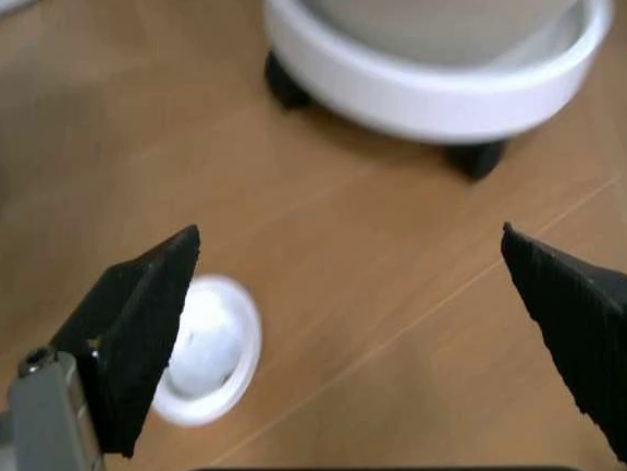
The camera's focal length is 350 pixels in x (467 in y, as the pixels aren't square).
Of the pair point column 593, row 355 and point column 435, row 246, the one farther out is point column 435, row 246.
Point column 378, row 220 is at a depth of 398 mm.
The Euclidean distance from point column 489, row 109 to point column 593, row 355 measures 290 mm.
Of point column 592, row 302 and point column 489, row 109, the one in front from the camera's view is point column 592, row 302.
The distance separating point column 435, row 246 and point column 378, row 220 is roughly 65 mm.
